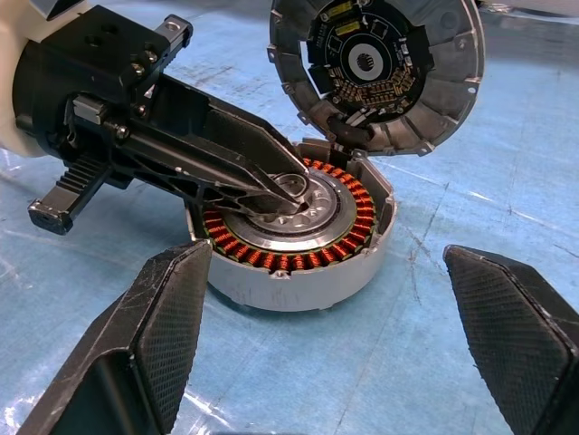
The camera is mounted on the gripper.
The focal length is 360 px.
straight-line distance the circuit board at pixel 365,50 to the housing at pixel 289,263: 94 millimetres.
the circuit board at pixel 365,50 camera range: 149 millimetres.
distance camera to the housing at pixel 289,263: 142 millimetres.
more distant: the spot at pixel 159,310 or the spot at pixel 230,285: The spot at pixel 230,285.
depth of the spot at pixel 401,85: 149 millimetres.
